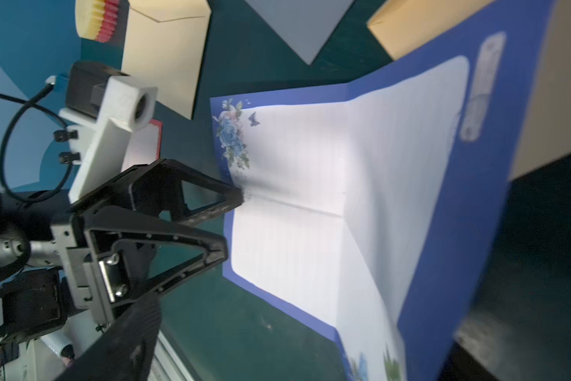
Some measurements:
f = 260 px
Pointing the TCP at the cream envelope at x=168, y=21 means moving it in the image up.
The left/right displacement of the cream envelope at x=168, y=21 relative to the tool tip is 12.2 centimetres left.
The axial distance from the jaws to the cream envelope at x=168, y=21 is 29.6 centimetres.
